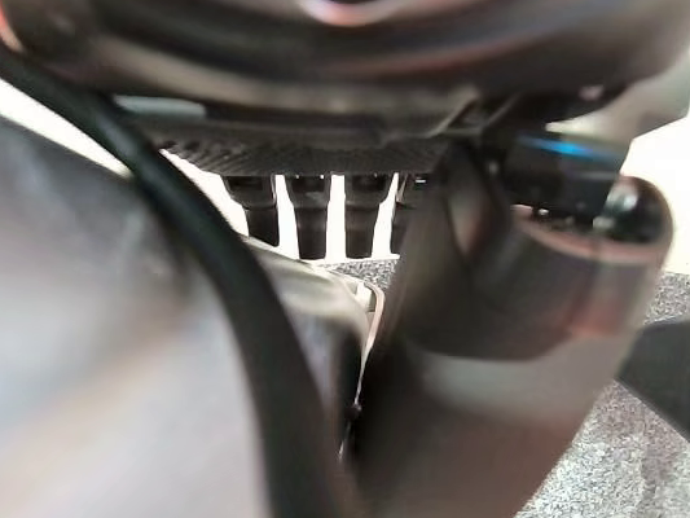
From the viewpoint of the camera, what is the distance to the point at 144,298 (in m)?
0.07

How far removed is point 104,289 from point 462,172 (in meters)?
0.06

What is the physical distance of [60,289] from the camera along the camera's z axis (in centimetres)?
5.9

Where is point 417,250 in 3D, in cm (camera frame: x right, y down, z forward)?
(1.4, -0.1, 7.7)

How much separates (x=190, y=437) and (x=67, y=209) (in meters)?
0.04

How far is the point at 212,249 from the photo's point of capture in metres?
0.07

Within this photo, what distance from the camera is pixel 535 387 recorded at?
78 millimetres

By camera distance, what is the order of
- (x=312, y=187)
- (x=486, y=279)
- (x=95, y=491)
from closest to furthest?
(x=95, y=491), (x=486, y=279), (x=312, y=187)

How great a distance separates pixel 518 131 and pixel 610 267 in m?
0.03

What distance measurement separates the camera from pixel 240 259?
0.07 m

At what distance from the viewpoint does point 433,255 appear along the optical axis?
7.4cm

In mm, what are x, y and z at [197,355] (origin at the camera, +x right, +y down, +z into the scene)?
(-24, 16, 64)

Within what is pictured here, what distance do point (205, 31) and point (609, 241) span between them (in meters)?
0.07

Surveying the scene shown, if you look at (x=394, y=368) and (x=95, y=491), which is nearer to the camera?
(x=95, y=491)

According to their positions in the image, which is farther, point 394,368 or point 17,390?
point 394,368

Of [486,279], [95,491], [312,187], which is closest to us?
[95,491]

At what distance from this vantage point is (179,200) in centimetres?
6.0

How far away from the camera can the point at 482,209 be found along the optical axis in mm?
64

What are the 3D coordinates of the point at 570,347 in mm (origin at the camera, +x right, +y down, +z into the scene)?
(42, 17, 73)

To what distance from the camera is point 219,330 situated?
0.214ft

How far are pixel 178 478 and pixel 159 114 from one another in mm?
55

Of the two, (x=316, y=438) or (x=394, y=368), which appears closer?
(x=316, y=438)

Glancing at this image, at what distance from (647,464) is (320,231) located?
536 millimetres
